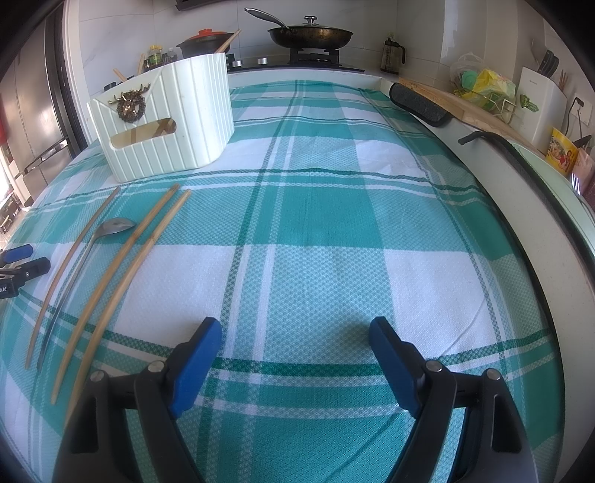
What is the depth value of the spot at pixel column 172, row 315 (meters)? 0.120 m
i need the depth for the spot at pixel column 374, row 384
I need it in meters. 0.096 m
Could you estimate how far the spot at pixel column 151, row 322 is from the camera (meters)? 0.116 m
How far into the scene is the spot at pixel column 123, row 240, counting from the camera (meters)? 0.159 m
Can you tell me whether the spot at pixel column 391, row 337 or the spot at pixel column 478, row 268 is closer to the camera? the spot at pixel column 391, row 337
